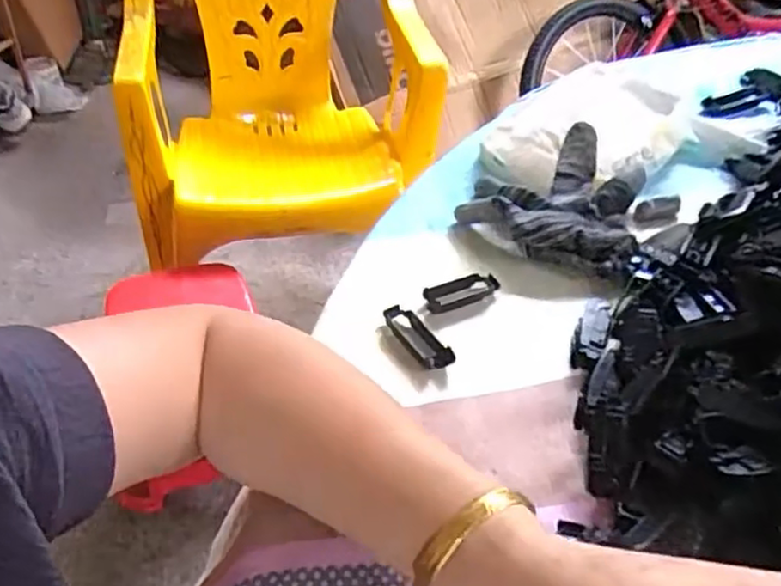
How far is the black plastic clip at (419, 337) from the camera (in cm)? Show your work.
Opposite edges: (387, 308), (446, 366)
True size ≈ 5.0 cm
Size in pixels = sqrt((446 - 387)^2 + (366 - 308)^2) = 83 px
Focal length ≈ 680 px
Depth = focal length * true size / size in pixels = 680 * 5.0 / 83 = 41.0 cm
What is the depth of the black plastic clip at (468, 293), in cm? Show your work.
Opposite edges: (426, 303), (498, 281)
True size ≈ 4.8 cm
Size in pixels = sqrt((498 - 426)^2 + (303 - 281)^2) = 75 px
Depth = focal length * true size / size in pixels = 680 * 4.8 / 75 = 43.5 cm
